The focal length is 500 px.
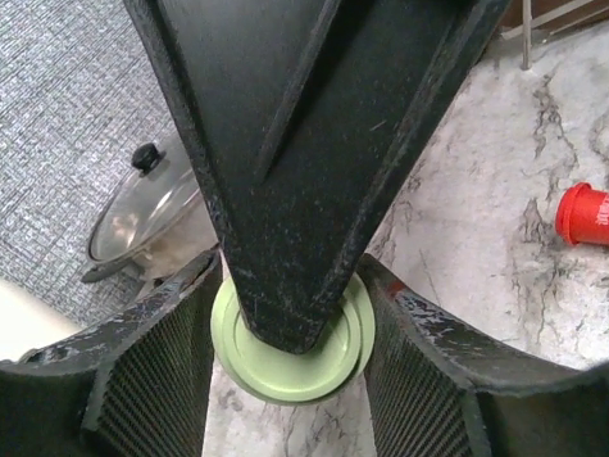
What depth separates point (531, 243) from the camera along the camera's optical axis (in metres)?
0.32

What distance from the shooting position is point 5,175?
622mm

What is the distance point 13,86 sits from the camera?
25.05 inches

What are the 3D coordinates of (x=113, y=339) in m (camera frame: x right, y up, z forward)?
(-0.032, -0.019, 0.084)

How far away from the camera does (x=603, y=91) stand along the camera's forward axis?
369 mm

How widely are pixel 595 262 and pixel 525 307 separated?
0.05m

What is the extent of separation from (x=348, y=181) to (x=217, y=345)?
5.0 centimetres

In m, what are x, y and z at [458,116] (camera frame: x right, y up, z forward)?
(0.142, 0.104, 0.463)

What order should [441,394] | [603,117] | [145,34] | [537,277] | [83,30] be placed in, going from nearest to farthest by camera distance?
[441,394], [145,34], [537,277], [603,117], [83,30]

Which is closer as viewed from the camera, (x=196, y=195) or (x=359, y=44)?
(x=359, y=44)

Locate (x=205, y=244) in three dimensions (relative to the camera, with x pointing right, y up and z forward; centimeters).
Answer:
(-11.2, -1.8, 56.7)

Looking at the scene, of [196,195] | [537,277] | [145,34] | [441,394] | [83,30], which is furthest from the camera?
[83,30]

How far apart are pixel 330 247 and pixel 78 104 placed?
71.4cm

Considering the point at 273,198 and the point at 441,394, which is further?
the point at 273,198

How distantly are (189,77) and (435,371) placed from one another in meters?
0.06

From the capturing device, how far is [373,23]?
8.4cm

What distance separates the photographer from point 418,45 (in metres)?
0.08

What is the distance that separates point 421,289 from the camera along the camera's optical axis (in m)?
0.36

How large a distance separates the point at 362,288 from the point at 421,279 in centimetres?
25.4

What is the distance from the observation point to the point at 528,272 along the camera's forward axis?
0.31m

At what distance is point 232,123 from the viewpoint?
0.295ft

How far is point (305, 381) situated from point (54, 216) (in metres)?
0.65
